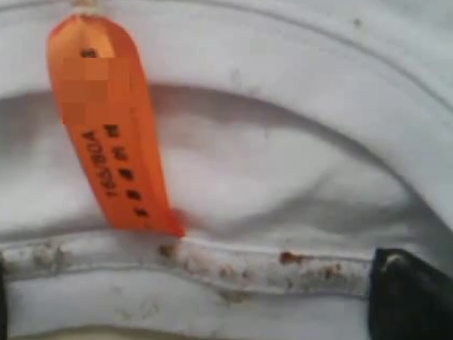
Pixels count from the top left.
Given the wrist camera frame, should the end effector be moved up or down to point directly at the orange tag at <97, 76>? up
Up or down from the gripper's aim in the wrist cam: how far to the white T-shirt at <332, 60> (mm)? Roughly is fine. up: 51
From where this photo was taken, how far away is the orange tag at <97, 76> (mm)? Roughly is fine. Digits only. 96
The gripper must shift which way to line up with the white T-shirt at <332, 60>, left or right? right
